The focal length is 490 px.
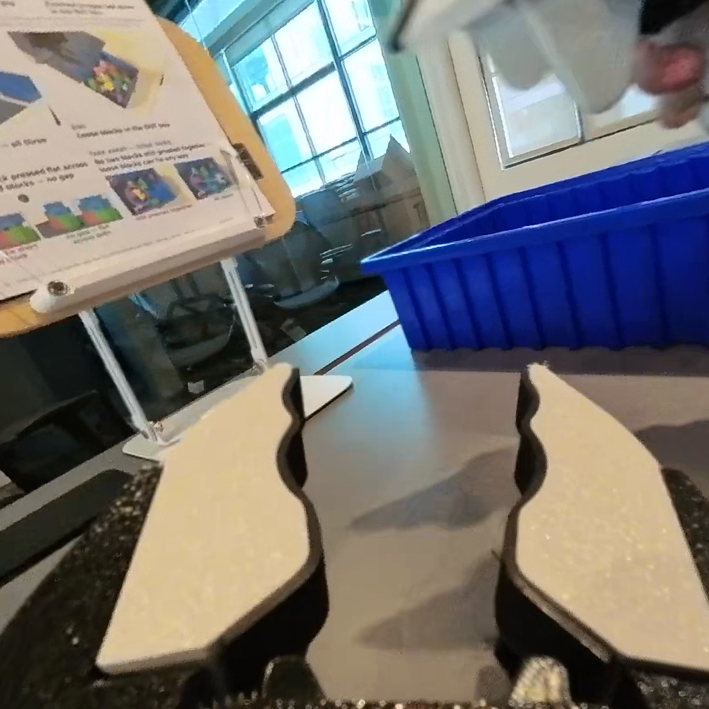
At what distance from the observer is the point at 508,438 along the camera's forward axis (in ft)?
0.959

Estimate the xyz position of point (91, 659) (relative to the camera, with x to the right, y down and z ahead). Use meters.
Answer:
(-0.032, 0.038, 0.061)

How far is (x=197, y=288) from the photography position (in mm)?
3699

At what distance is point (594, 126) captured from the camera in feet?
12.409

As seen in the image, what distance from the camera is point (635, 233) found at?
1.024 feet

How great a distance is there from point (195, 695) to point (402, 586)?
6.69 inches

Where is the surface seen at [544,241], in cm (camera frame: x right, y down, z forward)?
(13.8, -7.9, 34.9)

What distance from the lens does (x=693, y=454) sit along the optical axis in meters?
0.219

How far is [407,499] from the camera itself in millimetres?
272

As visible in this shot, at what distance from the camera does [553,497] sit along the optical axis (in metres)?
0.079

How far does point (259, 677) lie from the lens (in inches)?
2.61

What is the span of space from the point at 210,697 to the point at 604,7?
190 mm

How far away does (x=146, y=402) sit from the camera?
3.730 metres

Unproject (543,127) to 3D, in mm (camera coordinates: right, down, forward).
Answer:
(1560, -1820, 4052)
